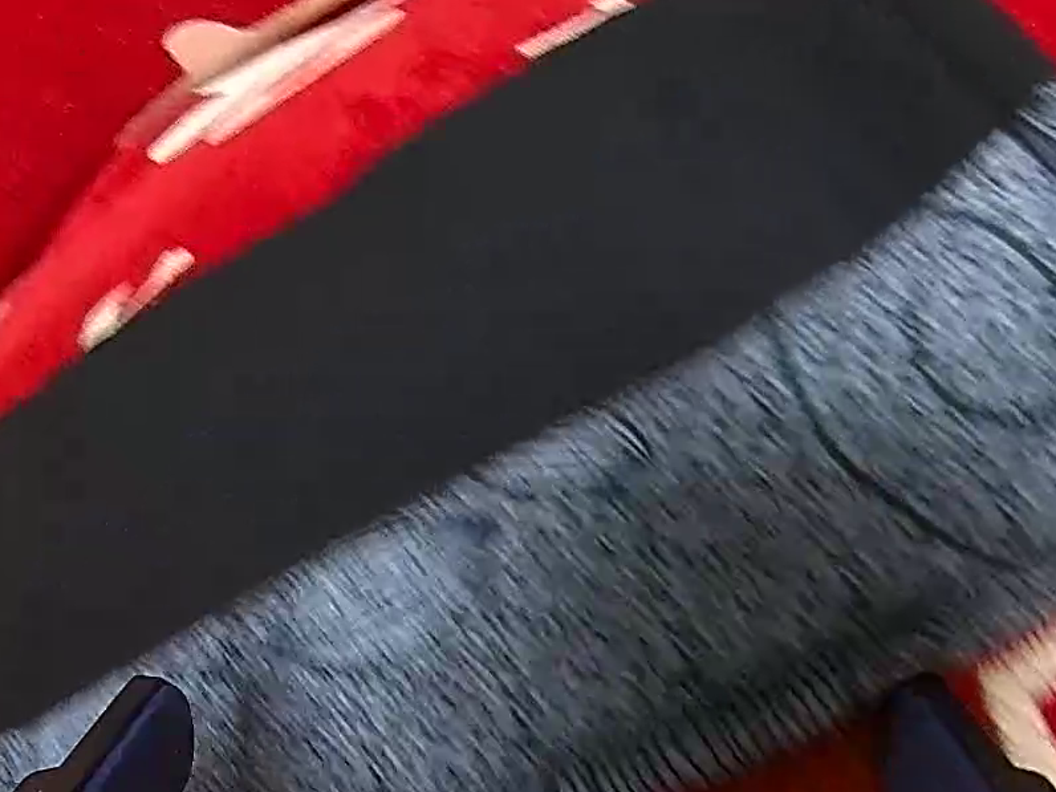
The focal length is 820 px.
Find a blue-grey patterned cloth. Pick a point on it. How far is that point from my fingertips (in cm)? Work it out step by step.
Where the fingertips would meet: at (543, 673), depth ≈ 12.9 cm
Blue-grey patterned cloth: at (1019, 399), depth ≈ 9.9 cm
Ahead = object depth − fingertip depth = 9.9 − 12.9 = -3.0 cm
Right of the fingertips ≈ 6.5 cm
Down from the fingertips ≈ -4.3 cm
Straight-line distance = √(ahead² + right² + down²) = √((-3.0)² + 6.5² + (-4.3)²) = 8.4 cm
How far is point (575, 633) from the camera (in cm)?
11.4
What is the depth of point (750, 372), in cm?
11.4
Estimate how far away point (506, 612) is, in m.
0.12
